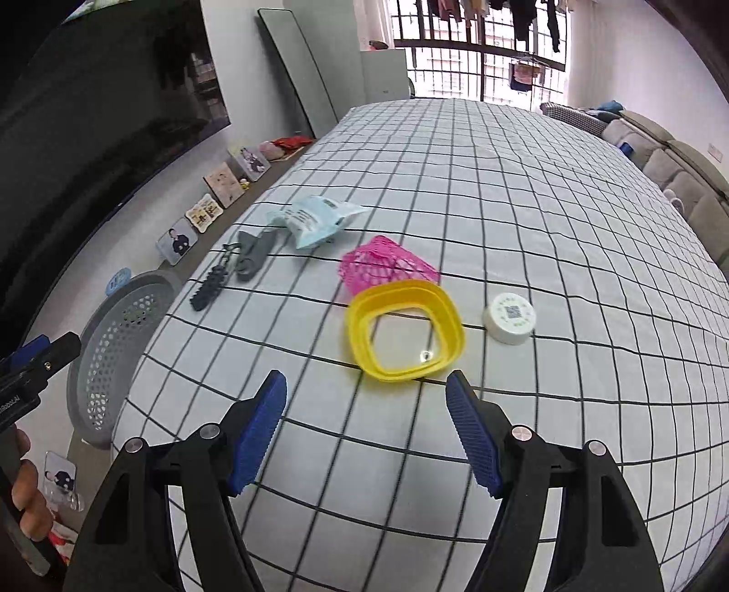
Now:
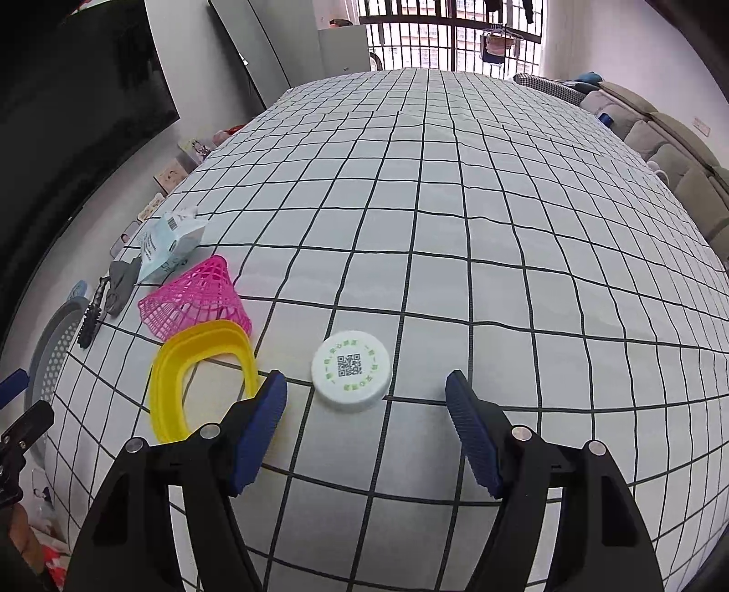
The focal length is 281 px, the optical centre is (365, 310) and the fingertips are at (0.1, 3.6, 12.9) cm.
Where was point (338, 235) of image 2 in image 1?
[470, 235]
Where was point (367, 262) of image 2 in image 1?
[497, 255]
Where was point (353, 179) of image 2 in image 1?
[462, 196]
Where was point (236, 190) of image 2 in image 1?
[359, 190]
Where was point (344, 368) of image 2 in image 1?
[511, 313]
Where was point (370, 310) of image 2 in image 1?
[509, 284]
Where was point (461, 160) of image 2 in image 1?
[534, 190]
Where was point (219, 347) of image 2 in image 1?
[403, 303]
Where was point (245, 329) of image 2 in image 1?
[431, 288]
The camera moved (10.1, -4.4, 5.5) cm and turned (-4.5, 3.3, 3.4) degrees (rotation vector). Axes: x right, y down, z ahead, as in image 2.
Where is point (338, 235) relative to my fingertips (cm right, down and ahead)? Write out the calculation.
Match in image 1: (470, 235)
Lens distortion: too large to triangulate
Depth by eye ≈ 19.4 cm
Right of the camera = (x - centre x) × depth / focal length = (338 - 365) × 19.4 / 281 = -1.9 cm
Down from the camera = (y - centre y) × depth / focal length = (235 - 310) × 19.4 / 281 = -5.2 cm
From the fingertips = (right, down, depth) - fingertips = (-1.9, -5.2, 19.4) - (0.1, 3.6, 12.9) = (-2.0, -8.8, 6.5) cm
Between the fingers? no
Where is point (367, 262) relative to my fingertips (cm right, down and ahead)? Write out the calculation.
Match in image 1: (497, 255)
Lens distortion: too large to triangulate
Depth by eye ≈ 17.7 cm
Right of the camera = (x - centre x) × depth / focal length = (367 - 365) × 17.7 / 281 = 0.1 cm
Down from the camera = (y - centre y) × depth / focal length = (262 - 310) × 17.7 / 281 = -3.0 cm
From the fingertips = (right, down, depth) - fingertips = (0.1, -3.0, 17.7) - (0.1, 3.6, 12.9) = (0.0, -6.6, 4.8) cm
Between the fingers? no
